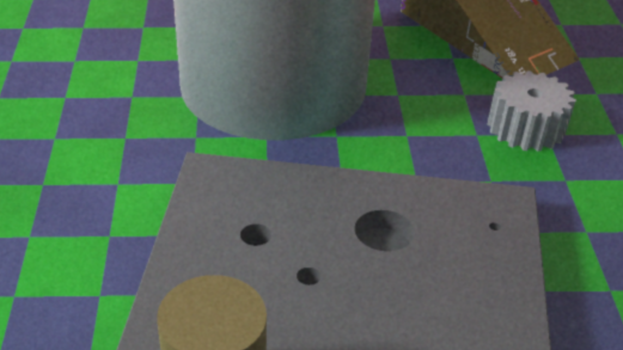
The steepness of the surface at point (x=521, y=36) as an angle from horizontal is 27 degrees.
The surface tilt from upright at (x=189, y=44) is 0 degrees.
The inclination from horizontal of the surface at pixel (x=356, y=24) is 90 degrees.
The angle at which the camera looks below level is 40 degrees.
